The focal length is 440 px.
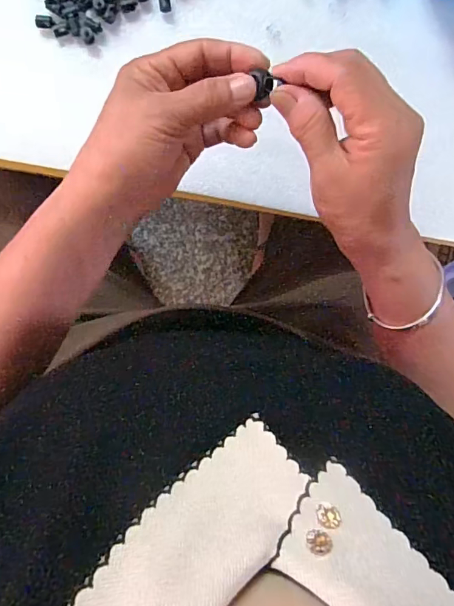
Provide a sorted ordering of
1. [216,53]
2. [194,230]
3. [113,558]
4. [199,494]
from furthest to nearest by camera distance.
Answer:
[194,230]
[216,53]
[199,494]
[113,558]

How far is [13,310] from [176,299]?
634 millimetres

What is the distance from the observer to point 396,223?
0.842 feet

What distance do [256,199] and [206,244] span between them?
1.704 ft

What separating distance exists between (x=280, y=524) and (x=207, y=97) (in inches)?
8.17

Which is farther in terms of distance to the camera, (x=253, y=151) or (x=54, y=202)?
(x=253, y=151)

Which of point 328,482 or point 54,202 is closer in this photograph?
point 328,482

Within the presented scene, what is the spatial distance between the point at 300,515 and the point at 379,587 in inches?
1.36

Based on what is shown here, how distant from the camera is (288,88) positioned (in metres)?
0.229

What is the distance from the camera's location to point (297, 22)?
14.33 inches

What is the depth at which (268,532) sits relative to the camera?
18.2 cm

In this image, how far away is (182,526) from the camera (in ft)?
0.589

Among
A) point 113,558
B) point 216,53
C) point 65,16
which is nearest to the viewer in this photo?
point 113,558

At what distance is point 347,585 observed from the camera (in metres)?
0.169

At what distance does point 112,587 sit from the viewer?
0.160m

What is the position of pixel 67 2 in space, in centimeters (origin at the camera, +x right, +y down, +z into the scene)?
(-13.4, -25.2, 33.8)

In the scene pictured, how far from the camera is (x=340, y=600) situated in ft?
0.545

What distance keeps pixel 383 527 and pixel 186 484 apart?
0.083 metres

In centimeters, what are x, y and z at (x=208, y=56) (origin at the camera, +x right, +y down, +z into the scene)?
(-1.1, -14.6, 24.3)

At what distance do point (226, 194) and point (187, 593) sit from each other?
0.980ft

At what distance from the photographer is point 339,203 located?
24.8 centimetres

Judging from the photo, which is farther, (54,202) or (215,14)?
(215,14)

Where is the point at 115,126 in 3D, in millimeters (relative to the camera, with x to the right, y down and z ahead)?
(-63, -99, 233)
